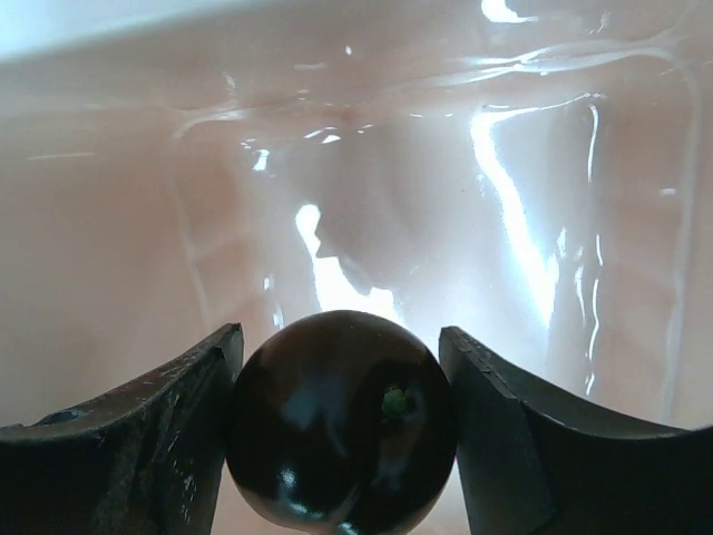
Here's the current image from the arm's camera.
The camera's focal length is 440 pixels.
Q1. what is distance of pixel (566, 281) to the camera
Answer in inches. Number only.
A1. 7.8

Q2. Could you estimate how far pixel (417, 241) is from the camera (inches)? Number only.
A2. 7.9

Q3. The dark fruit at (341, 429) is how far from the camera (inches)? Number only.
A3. 4.3

